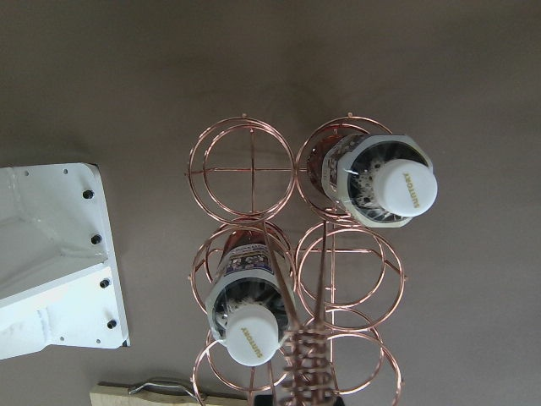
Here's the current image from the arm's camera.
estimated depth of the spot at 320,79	16.2 in
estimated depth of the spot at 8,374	24.2 in
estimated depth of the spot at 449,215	16.5 in
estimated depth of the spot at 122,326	20.9 in
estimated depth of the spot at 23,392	24.3 in
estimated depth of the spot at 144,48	17.5 in
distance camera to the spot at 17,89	19.3 in
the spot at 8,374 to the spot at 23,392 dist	1.5 in
